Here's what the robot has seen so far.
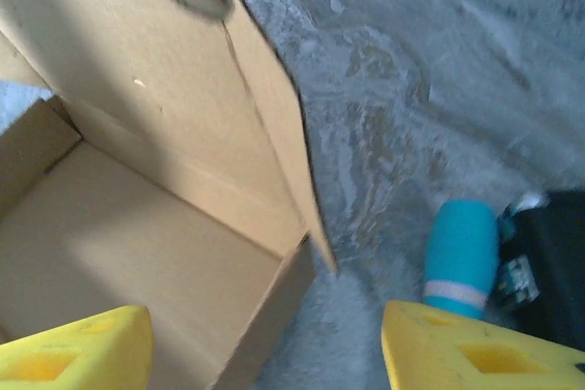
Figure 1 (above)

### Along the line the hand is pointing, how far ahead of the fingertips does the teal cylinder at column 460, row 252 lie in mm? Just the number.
141

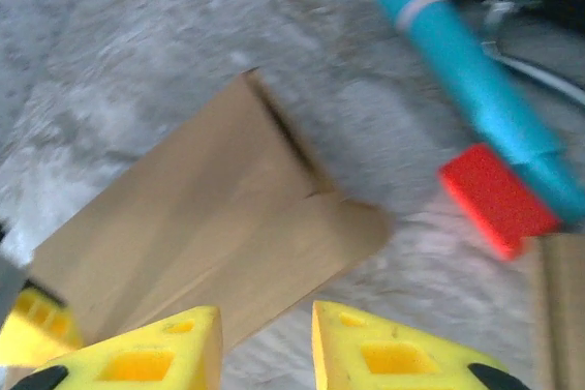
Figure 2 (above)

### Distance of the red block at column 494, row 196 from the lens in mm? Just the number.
220

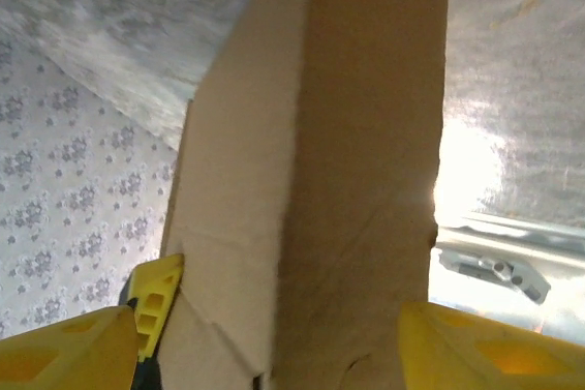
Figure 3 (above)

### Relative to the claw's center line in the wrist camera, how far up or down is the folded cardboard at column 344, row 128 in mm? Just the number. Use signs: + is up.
34

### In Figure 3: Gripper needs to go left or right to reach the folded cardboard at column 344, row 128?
right

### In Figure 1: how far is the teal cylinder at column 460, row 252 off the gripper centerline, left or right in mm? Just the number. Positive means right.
126

